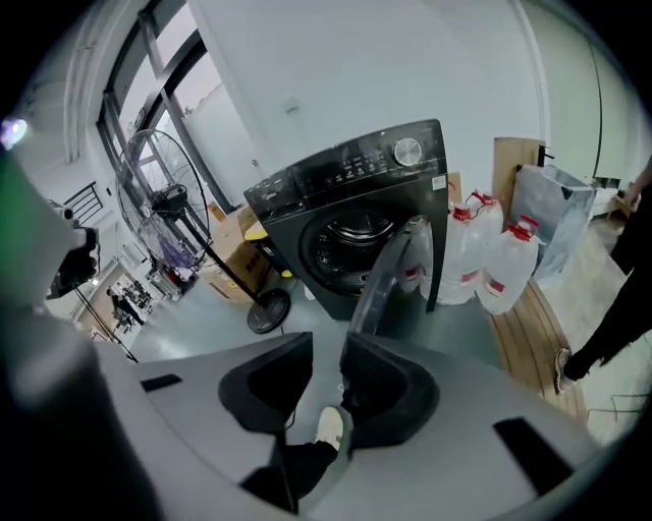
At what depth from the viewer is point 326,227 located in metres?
0.481

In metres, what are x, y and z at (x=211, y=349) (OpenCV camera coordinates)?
(-1.080, 0.824, 1.090)

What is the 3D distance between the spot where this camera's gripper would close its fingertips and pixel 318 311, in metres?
0.973

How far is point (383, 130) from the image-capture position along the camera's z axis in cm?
26.5

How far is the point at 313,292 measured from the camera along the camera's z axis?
75.2 cm

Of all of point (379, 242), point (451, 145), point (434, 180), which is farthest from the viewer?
point (451, 145)

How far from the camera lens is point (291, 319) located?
1065mm

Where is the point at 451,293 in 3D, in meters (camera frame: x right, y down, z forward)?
(0.616, 0.169, 0.643)

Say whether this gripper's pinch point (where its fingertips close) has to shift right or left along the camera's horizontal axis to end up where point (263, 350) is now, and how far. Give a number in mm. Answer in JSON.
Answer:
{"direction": "left", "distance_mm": 26}

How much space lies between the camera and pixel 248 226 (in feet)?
4.404

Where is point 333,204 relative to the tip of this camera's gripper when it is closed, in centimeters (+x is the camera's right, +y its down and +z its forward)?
(2.0, -20.6, 29.8)

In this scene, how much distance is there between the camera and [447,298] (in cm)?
67.6

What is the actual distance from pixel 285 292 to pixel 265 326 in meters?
0.317

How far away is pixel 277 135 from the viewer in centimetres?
86.9

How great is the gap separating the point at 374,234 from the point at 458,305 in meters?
0.681

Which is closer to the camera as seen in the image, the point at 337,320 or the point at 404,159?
the point at 404,159

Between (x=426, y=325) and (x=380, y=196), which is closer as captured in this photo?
(x=380, y=196)

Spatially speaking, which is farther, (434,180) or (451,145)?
(451,145)

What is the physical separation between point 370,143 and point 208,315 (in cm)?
211.4

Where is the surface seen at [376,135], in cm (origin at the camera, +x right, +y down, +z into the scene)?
(10.4, -27.3, 27.5)

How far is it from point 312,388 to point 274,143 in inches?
61.36

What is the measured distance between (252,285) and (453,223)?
149.9 cm

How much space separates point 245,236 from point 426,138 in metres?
1.310

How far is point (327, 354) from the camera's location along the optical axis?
2.592ft

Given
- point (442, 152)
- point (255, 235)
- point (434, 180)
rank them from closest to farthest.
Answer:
point (442, 152)
point (434, 180)
point (255, 235)

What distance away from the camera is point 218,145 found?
1139mm

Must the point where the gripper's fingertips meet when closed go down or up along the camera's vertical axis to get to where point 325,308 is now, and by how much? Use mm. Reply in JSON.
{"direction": "down", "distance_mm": 224}
